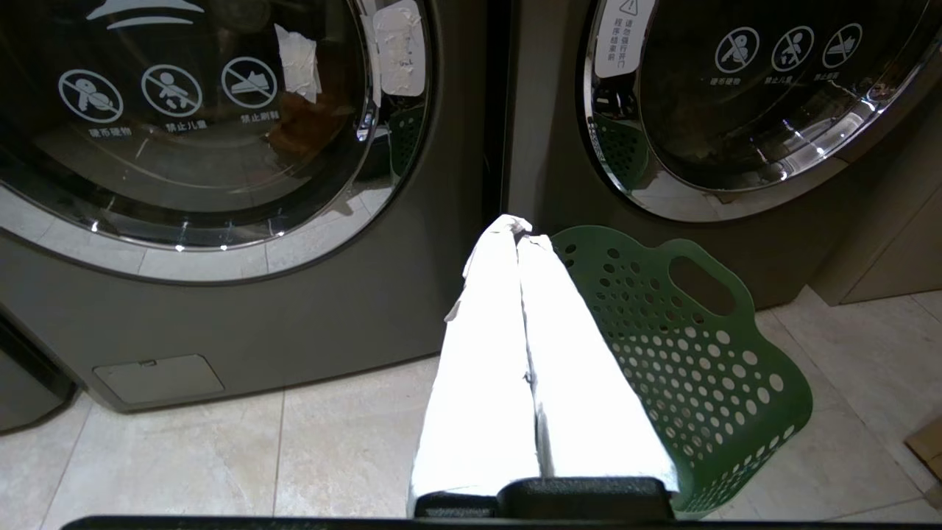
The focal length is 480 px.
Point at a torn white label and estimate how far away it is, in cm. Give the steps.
Position in the image: (403, 48)
Endpoints: (379, 52), (423, 45)
Size in the image = √((423 - 379)² + (52 - 45)²) = 45 px
Physical size ≈ 4.7 cm
Depth = focal length × physical size / size in the image = 480 × 4.7 / 45 = 50.1 cm
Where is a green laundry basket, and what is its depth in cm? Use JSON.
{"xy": [717, 383], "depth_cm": 63.4}
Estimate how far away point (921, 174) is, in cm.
79.2
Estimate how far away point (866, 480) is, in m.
0.738
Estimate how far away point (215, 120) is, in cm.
51.1
